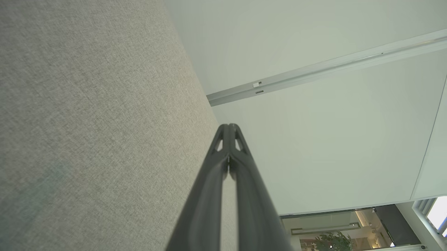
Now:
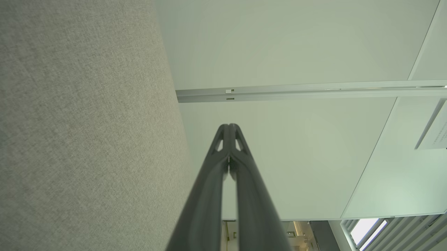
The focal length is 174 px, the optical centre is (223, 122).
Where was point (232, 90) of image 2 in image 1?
[259, 83]
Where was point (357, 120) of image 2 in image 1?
[409, 84]
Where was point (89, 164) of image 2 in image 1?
[144, 165]
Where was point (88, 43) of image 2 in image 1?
[124, 62]
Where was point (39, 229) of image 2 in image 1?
[113, 222]
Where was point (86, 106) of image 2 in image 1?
[132, 115]
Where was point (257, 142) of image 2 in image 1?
[297, 130]
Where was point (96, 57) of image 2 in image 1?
[133, 73]
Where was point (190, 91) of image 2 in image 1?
[219, 93]
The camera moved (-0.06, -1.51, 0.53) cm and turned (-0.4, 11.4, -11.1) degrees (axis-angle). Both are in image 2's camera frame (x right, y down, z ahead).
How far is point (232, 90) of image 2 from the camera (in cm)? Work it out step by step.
Match in image 1: (259, 83)
Lens distortion: small
Without the rotation = (259, 83) rotated by (0.4, -11.4, 11.1) degrees = (231, 87)
Shift in y = 87 - 90 = -3 px, too small to triangulate
Depth ≈ 72.2 cm
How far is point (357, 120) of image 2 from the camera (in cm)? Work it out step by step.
Match in image 1: (409, 84)
Lens distortion: too large to triangulate
Depth ≈ 76.1 cm
